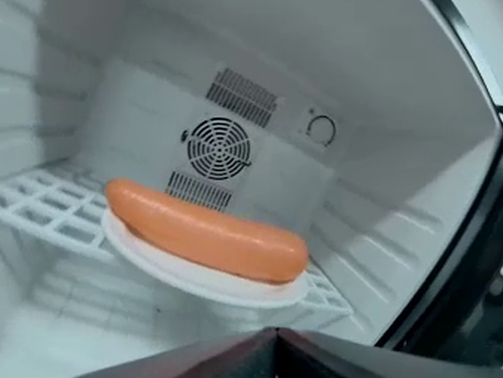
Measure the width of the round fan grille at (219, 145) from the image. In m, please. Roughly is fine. The round fan grille at (219, 145): about 0.08 m.
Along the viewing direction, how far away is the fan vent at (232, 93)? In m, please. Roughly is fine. It's 0.26 m away.
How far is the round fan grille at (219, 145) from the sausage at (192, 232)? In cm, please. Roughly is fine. 16 cm
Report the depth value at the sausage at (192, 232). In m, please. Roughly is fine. Maybe 0.15 m.
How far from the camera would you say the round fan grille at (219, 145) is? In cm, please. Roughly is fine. Depth: 28 cm.
